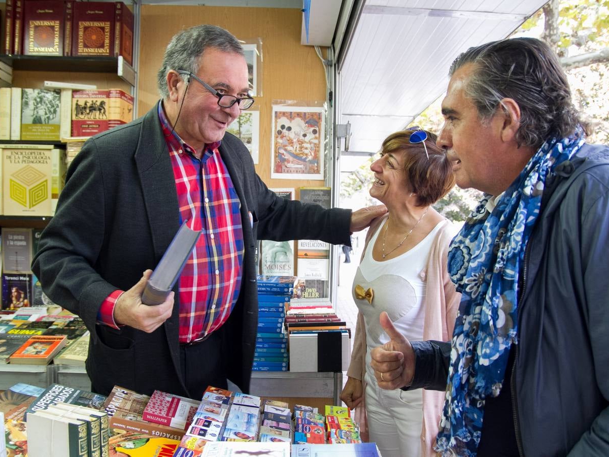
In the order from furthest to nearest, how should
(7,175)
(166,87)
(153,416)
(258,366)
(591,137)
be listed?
(7,175)
(258,366)
(166,87)
(153,416)
(591,137)

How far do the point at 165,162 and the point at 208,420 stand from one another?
866 mm

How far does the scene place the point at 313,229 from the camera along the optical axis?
82.3 inches

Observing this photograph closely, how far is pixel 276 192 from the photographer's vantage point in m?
2.98

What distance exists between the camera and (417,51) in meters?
2.79

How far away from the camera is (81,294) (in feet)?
4.23

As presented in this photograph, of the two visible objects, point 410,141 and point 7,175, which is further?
point 7,175

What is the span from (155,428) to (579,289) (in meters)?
1.04

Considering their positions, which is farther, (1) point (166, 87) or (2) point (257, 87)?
(2) point (257, 87)

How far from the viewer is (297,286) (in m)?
2.87

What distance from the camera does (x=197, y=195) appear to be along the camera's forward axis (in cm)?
162

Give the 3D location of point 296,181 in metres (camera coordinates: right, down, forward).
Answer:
(-0.06, -0.32, 3.01)

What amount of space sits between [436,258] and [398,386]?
0.62 meters

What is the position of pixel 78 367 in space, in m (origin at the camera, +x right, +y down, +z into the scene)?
(-1.13, 0.70, 2.22)

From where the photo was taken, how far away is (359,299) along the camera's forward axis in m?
1.85

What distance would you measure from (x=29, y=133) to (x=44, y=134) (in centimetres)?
9

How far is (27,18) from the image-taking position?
2740mm

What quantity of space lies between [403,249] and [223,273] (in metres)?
0.73

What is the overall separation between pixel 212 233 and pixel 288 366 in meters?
0.77

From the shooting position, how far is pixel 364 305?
1828 mm

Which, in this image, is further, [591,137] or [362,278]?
[362,278]

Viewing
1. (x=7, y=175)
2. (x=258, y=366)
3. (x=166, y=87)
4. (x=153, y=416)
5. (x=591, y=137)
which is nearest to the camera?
(x=591, y=137)

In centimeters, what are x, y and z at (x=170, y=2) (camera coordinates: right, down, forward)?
(-90, -152, 298)
